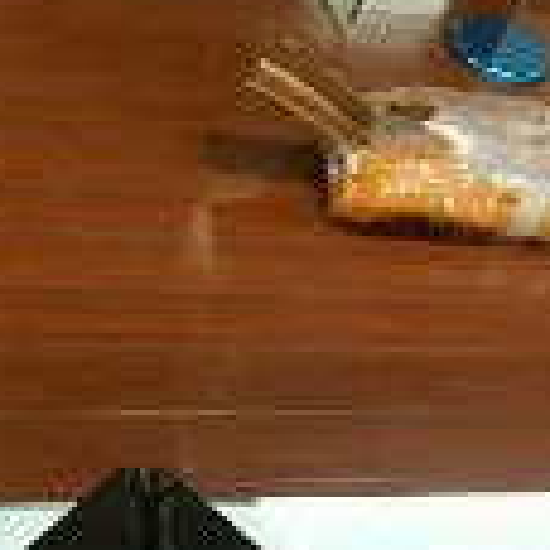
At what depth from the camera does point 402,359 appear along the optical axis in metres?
0.805

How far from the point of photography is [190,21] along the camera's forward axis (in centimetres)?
104.4

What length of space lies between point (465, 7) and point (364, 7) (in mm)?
116

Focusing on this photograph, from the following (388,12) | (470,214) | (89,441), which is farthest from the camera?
(388,12)

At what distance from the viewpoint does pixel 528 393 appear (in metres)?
0.814

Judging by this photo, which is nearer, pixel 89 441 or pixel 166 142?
pixel 89 441

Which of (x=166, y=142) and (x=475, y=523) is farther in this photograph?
(x=166, y=142)

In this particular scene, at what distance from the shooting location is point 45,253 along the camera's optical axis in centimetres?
78.9

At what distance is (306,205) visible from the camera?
898mm

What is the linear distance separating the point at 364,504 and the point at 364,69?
0.475 metres

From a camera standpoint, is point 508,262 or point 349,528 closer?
point 349,528

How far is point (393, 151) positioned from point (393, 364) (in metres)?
0.168

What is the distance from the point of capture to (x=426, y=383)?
0.794 m

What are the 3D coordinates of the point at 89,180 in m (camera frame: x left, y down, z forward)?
(0.137, -0.070, 0.854)

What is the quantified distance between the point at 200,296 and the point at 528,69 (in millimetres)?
479

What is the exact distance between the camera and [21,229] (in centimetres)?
80.0

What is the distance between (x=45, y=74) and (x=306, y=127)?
0.218m

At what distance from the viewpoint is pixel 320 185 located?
92.1 cm

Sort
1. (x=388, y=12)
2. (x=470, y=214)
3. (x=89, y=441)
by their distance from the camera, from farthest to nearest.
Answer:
(x=388, y=12) → (x=470, y=214) → (x=89, y=441)

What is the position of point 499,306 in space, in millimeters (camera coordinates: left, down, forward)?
(-164, 23, 870)

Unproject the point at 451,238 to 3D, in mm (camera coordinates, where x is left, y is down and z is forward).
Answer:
(-135, -28, 914)

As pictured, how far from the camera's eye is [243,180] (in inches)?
35.45

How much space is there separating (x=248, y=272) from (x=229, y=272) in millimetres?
14
